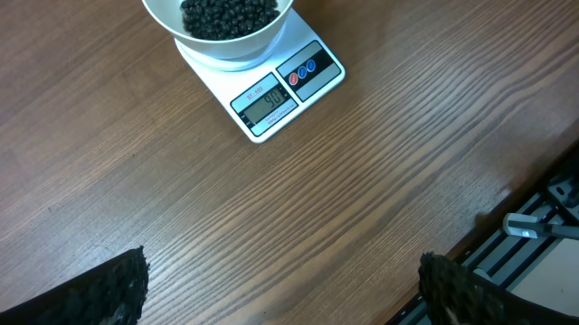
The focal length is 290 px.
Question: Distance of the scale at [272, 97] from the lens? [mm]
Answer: 364 mm

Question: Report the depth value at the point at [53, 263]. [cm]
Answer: 34.1 cm

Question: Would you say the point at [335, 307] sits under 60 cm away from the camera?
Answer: yes

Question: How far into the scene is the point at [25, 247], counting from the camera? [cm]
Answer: 34.3 cm

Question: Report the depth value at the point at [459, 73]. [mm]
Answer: 400 mm

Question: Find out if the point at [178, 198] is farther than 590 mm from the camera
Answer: no

